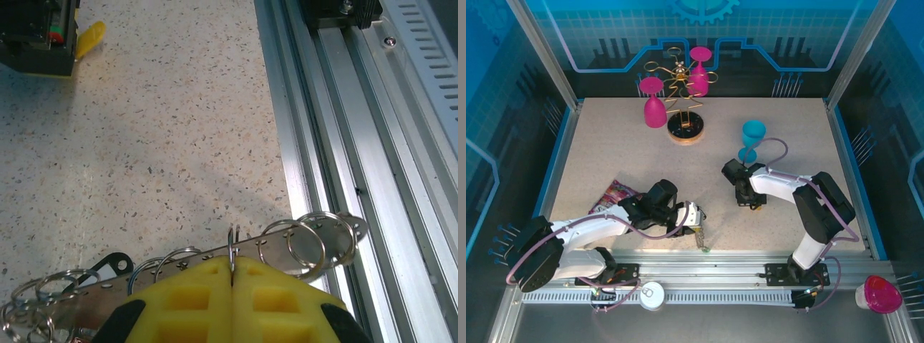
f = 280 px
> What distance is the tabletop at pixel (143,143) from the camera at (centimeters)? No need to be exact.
21
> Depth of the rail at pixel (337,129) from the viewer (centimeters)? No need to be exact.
22
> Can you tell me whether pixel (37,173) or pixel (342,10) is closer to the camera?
pixel (37,173)
